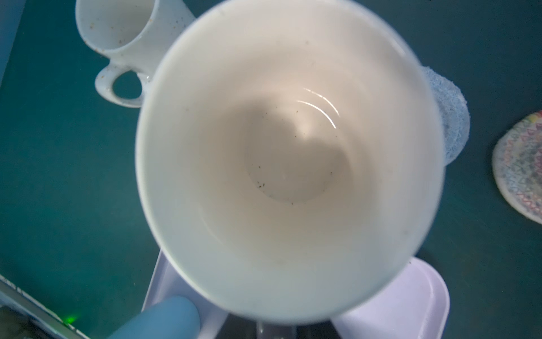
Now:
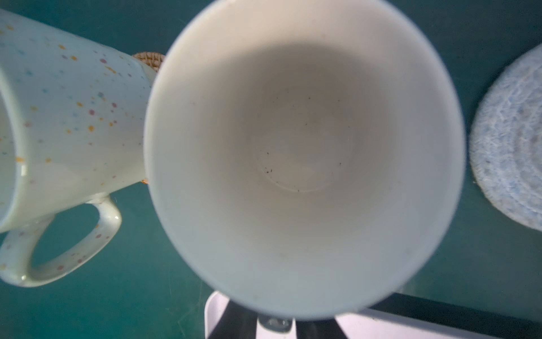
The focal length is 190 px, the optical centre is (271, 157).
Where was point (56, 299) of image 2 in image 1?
[52, 176]
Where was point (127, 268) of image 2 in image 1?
[124, 159]
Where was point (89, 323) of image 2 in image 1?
[72, 201]
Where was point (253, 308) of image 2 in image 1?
on the gripper
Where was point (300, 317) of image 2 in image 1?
on the gripper
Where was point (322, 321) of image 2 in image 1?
on the gripper
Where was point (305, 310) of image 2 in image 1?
on the gripper
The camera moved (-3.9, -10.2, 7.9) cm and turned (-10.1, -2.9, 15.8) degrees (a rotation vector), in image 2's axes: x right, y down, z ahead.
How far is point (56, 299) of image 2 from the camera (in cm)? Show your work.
In image 1: (52, 176)
Lens distortion: small, but non-square pixels can throw off triangulation
Depth ≈ 23.9 cm
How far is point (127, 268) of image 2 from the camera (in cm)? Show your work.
In image 1: (124, 159)
Lens distortion: small, but non-square pixels can throw off triangulation
Depth ≈ 20.4 cm
